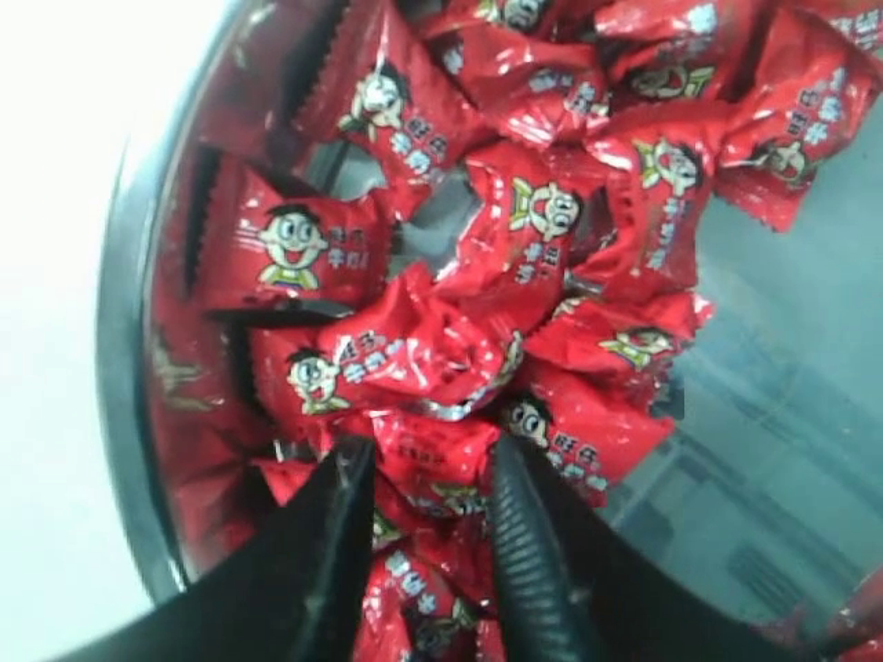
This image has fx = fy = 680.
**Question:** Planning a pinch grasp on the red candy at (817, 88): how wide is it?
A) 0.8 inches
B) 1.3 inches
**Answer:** A

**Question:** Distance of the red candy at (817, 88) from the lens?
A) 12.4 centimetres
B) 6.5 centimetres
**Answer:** A

